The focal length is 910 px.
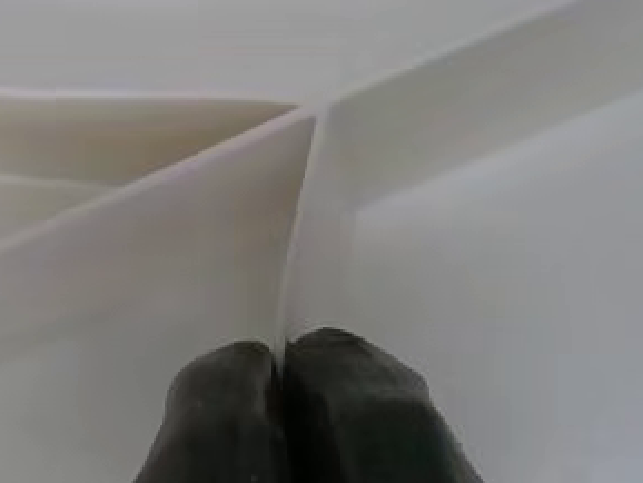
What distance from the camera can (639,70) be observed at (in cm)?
11.8

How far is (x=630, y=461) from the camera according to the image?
105mm

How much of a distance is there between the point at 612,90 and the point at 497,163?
1.6 centimetres

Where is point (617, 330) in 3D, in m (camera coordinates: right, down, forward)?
(0.035, 0.011, 0.112)

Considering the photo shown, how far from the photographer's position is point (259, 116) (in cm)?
11.3

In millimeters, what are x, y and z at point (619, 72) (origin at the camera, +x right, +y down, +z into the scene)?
(36, -20, 117)

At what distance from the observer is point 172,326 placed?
0.368ft

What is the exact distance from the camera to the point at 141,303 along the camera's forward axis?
0.371 feet

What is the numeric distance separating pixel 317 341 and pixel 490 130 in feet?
0.133

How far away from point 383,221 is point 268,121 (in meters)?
0.019

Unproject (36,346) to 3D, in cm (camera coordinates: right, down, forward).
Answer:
(-3.8, 1.4, 11.5)

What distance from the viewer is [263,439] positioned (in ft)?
0.233

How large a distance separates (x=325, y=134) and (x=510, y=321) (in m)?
0.032

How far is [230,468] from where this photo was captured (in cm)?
6.7

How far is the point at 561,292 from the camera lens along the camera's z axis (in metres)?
0.115

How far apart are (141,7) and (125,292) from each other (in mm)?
36

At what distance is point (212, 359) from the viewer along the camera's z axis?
88mm
